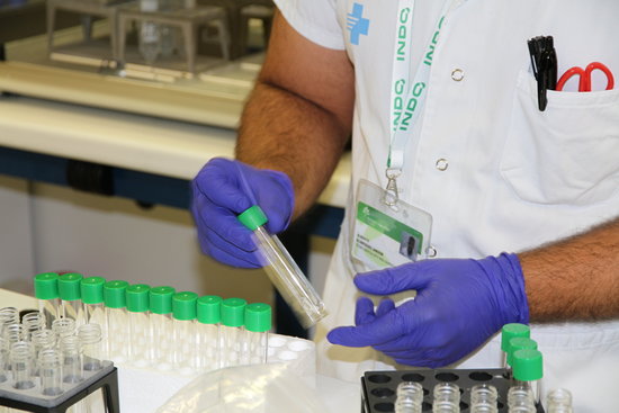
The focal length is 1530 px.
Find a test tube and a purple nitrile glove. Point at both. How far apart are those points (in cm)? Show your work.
Test tube: at (284, 270), depth ≈ 141.4 cm
Purple nitrile glove: at (438, 310), depth ≈ 133.8 cm
Difference across the image ≈ 13.9 cm
Depth difference = 141.4 − 133.8 = 7.6 cm
Distance = √(difference across the image² + depth difference²) = √(13.9² + 7.6²) = 15.8 cm
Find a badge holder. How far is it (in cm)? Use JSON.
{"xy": [387, 229], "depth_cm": 151.9}
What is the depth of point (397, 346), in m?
1.354
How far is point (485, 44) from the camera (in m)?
1.427
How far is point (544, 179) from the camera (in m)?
1.425
